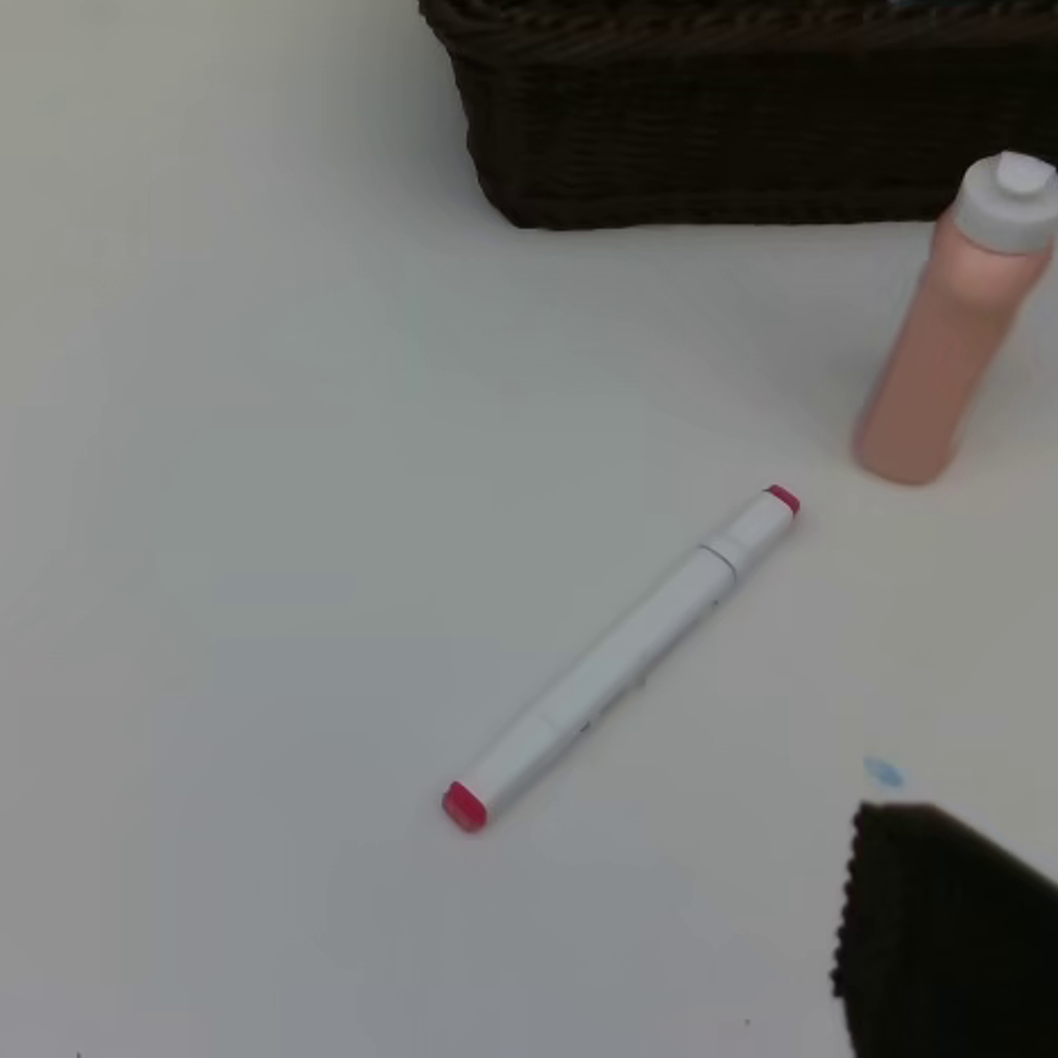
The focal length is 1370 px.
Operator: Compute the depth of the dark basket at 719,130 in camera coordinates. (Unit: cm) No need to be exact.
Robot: 46
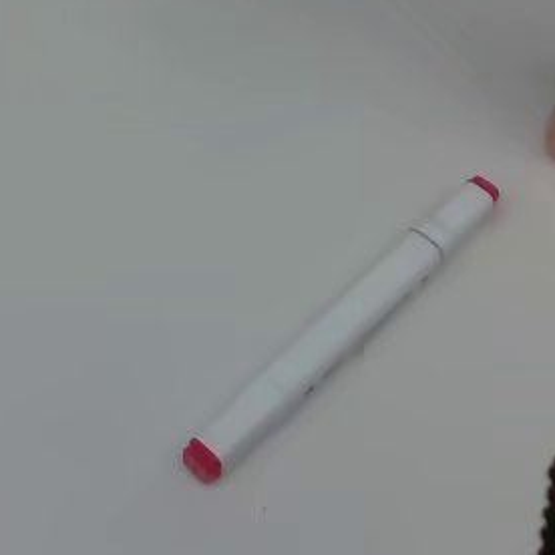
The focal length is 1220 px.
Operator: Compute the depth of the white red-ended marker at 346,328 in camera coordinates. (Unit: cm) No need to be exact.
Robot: 38
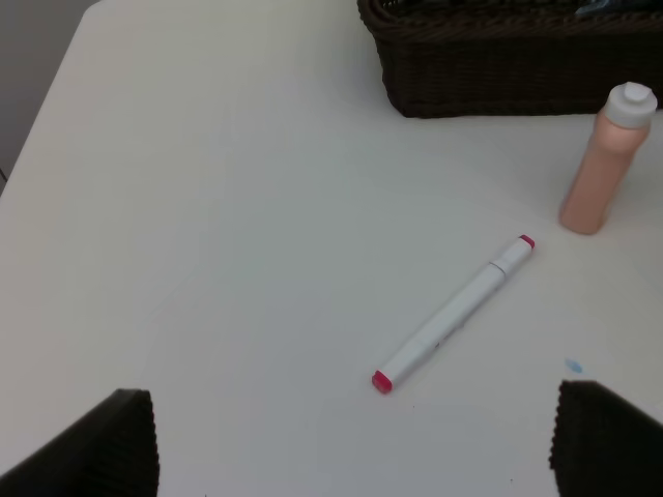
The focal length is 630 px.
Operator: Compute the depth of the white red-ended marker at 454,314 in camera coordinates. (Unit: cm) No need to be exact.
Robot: 38
